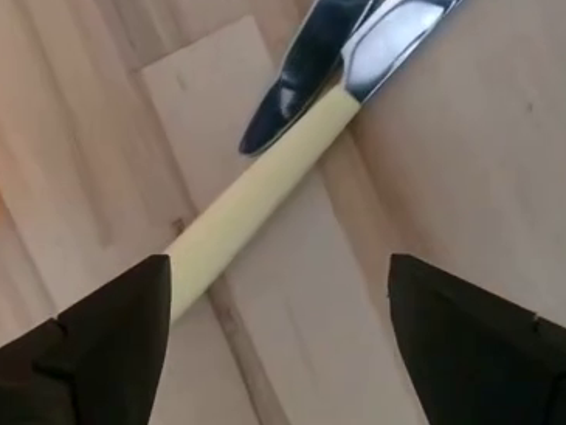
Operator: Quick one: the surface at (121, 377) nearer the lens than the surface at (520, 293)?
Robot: Yes.
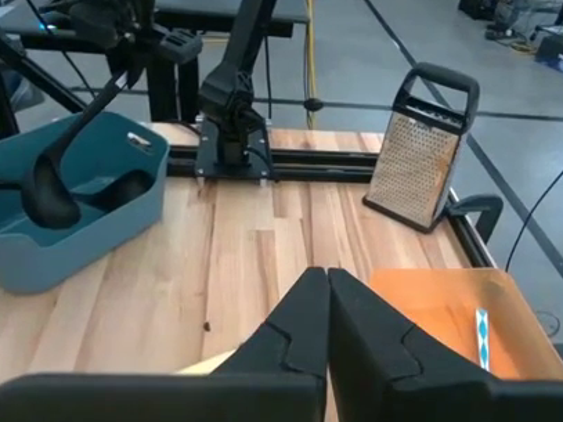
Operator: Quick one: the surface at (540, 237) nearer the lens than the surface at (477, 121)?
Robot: Yes.
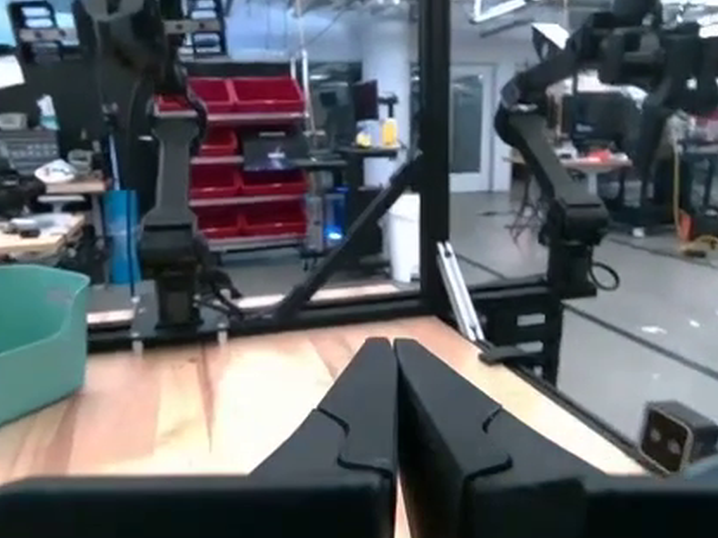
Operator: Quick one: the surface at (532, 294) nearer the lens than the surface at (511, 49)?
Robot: Yes.
